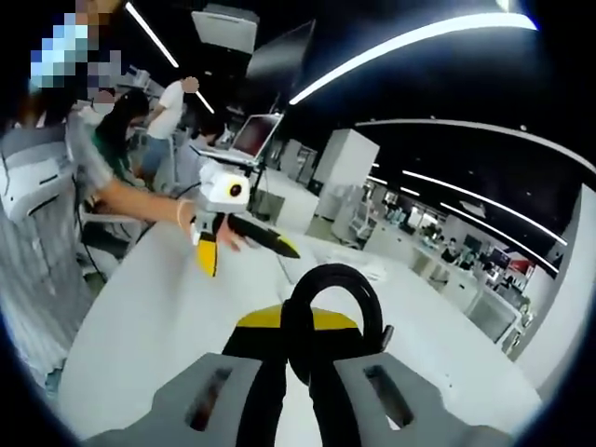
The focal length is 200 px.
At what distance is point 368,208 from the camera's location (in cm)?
335.1

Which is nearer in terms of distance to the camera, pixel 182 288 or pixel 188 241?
pixel 182 288

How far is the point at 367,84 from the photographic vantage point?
2.567 meters

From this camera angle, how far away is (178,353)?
0.162m

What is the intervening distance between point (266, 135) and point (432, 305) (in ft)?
3.257

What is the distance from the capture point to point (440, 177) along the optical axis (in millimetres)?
4026

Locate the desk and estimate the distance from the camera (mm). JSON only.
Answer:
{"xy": [159, 326], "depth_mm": 180}

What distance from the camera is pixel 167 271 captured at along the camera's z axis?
0.917ft

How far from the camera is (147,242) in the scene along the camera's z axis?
0.312 meters

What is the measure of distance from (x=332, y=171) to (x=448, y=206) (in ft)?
11.235

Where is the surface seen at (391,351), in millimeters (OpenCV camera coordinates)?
(190, 257, 300)

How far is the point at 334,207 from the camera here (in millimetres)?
4740

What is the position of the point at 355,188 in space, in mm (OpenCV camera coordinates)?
(1227, -728, 3975)

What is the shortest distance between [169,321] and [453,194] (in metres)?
5.837

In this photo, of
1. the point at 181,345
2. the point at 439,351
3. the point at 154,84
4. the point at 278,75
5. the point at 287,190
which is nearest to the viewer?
the point at 181,345

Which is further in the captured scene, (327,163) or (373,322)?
(327,163)

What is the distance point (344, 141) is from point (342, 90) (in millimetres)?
1432

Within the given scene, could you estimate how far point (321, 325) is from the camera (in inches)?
3.57
